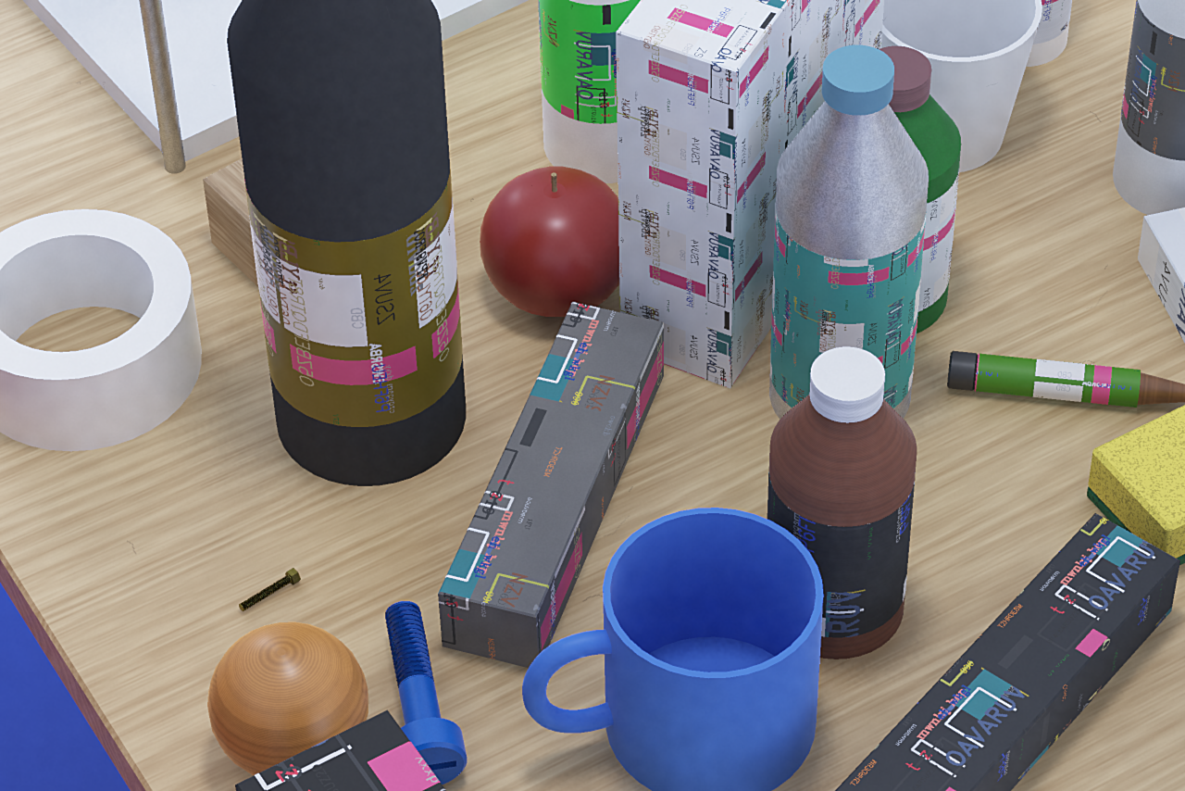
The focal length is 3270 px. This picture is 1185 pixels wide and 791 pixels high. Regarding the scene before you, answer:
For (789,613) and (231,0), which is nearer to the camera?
(789,613)

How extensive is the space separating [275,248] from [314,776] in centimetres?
26.3

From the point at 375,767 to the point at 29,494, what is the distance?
0.32 metres

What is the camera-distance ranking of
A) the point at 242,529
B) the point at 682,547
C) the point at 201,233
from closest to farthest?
the point at 682,547, the point at 242,529, the point at 201,233

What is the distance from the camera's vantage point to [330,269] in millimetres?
1383

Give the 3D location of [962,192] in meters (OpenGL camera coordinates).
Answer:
(0.182, 0.100, -1.608)

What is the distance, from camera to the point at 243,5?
4.368ft

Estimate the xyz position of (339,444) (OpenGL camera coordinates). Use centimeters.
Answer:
(-11.3, -2.2, -146.4)

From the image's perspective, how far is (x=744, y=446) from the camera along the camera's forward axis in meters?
1.50

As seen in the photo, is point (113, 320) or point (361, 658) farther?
point (113, 320)

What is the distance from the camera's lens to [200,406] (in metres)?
1.52

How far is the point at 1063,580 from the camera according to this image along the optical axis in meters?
1.39

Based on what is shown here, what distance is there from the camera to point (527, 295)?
1521 mm

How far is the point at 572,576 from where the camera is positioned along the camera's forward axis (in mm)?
1433

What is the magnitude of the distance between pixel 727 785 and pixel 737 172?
268 millimetres

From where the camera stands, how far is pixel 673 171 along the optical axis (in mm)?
1438

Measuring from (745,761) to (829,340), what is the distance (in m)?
0.21
